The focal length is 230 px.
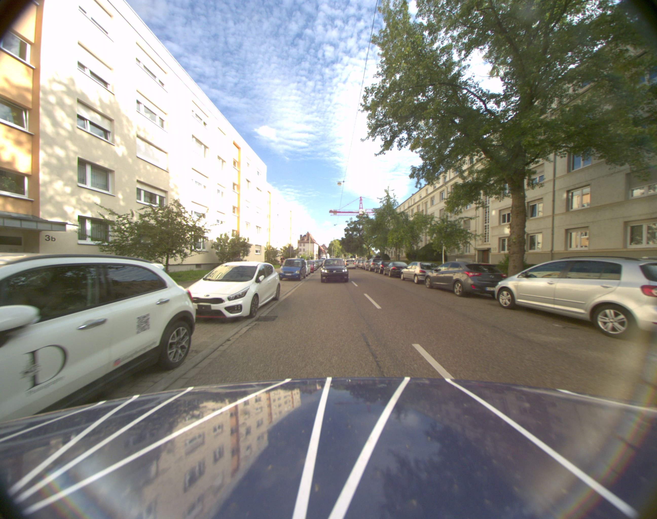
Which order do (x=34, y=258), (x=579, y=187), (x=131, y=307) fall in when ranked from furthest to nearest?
(x=579, y=187), (x=34, y=258), (x=131, y=307)

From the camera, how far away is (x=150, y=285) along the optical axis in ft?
10.1

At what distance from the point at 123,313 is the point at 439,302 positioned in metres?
8.51

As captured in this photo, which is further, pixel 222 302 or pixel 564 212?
pixel 564 212

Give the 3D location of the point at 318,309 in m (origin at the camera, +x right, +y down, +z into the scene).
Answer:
(-0.36, 1.58, 7.72)

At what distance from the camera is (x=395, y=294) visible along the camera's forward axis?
10158mm

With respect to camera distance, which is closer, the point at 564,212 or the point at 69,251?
the point at 69,251

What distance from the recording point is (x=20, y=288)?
180 centimetres

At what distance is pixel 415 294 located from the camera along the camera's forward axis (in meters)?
9.97

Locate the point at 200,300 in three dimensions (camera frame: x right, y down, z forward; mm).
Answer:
(-3027, 898, 5383)

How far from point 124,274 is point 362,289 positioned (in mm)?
10443

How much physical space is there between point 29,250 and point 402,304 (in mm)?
15292

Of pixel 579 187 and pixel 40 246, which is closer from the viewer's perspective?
pixel 40 246

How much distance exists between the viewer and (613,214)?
49.4 feet

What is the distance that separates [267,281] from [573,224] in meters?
23.1

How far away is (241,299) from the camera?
18.7ft

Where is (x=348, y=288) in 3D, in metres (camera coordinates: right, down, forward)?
(0.99, 1.44, 12.52)

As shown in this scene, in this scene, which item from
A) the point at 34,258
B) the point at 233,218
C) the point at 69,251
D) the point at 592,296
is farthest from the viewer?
the point at 233,218

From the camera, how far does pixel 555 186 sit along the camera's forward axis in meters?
18.9

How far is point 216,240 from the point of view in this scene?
2288 cm

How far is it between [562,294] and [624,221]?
16.4 meters

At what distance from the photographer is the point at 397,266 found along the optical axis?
62.5 feet

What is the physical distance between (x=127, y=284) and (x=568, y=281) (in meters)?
8.28
